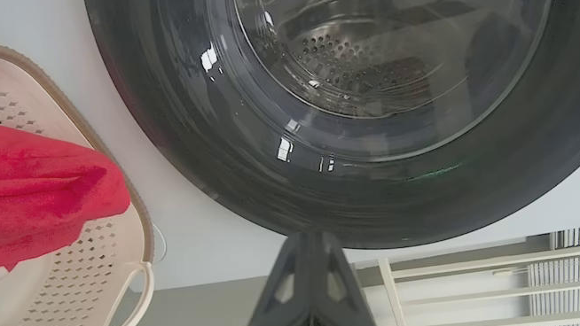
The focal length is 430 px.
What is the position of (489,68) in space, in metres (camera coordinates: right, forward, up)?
(0.214, 0.456, 0.101)

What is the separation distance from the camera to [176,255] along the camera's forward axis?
0.609 m

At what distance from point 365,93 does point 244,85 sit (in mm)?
144

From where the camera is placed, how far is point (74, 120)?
508 mm

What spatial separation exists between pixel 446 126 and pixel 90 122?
1.399 feet

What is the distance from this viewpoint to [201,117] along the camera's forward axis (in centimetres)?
49.3

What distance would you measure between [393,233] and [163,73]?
12.42 inches

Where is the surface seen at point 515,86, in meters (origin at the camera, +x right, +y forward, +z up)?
(0.236, 0.440, 0.080)

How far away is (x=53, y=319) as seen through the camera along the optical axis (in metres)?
0.520

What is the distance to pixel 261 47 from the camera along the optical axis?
1.637ft

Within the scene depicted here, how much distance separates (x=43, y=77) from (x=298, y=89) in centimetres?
27.1

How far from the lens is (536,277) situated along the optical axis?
1638 mm

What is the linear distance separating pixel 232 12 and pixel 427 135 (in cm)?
25.8

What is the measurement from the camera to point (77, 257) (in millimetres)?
589

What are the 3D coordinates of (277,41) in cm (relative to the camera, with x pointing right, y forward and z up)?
(-1.2, 49.9, 13.7)

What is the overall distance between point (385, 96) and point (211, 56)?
205 mm

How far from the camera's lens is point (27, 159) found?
44.8 cm

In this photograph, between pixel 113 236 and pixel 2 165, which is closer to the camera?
pixel 2 165

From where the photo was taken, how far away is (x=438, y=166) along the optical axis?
497 millimetres
